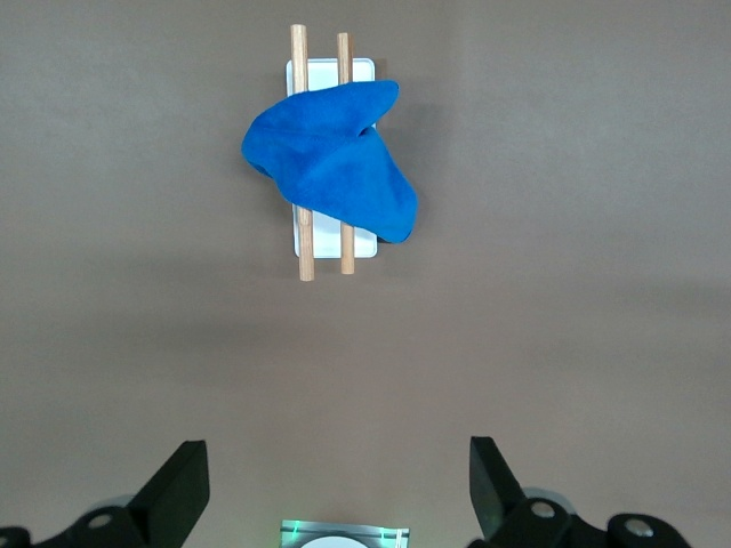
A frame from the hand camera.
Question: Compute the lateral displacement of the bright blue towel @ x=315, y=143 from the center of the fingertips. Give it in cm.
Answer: Looks like 4.0 centimetres left.

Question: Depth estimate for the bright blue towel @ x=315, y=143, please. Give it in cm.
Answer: I'd estimate 41.3 centimetres.

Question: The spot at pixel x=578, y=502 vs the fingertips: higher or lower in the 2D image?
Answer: In the 2D image, the spot at pixel x=578, y=502 appears lower than the fingertips.

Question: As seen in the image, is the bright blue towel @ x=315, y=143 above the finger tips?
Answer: Yes.

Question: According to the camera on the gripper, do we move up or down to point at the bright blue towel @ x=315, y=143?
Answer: Up in the wrist-cam view.

